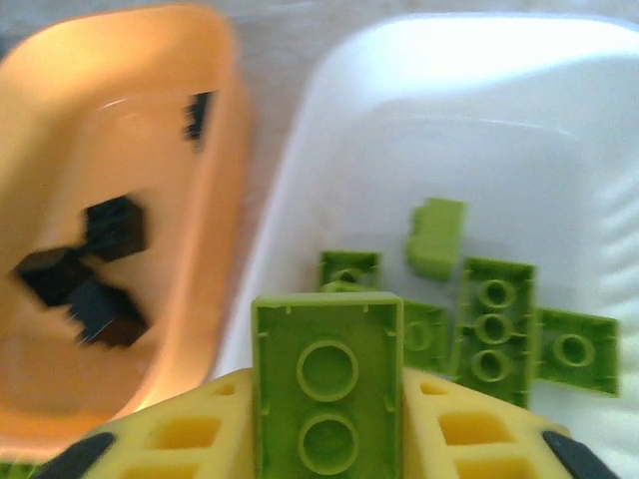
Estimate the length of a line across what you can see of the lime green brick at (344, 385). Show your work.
Actual span: about 2.9 cm
Opposite edges: (255, 385), (399, 385)
Span in the image = 399 - 255 = 144 px
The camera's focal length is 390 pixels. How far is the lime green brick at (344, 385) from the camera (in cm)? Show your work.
Depth = focal length * actual span / span in the image = 390 * 2.9 / 144 = 7.9 cm
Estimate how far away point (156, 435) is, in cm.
6.4
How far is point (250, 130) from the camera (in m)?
0.256
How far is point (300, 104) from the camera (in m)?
0.270
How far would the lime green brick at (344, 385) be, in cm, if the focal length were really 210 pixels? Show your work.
Depth = focal length * actual span / span in the image = 210 * 2.9 / 144 = 4.2 cm
